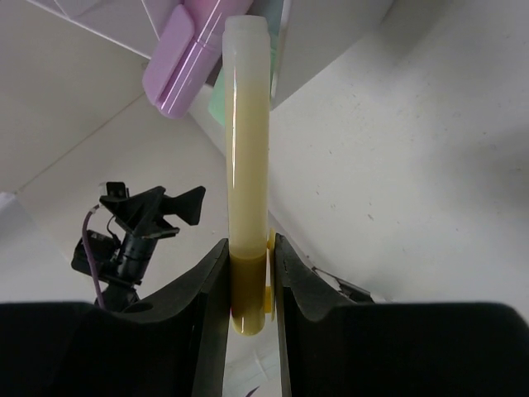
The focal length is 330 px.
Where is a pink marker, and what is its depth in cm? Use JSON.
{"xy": [188, 51], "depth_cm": 12.3}
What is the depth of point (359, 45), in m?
0.179
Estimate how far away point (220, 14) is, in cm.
11.3
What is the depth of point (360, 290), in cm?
62.6
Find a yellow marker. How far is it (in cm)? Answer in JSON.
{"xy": [245, 39], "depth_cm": 9.2}
